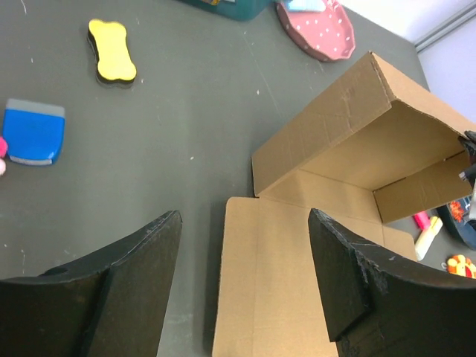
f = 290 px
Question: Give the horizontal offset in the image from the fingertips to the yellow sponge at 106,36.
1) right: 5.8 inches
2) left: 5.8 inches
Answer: 2

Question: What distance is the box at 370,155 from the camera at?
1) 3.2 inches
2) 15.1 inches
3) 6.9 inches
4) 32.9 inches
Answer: 2

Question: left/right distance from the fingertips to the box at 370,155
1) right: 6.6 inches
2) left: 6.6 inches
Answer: 1

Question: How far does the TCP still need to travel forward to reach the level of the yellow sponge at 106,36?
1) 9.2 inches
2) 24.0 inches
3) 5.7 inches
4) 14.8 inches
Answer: 1

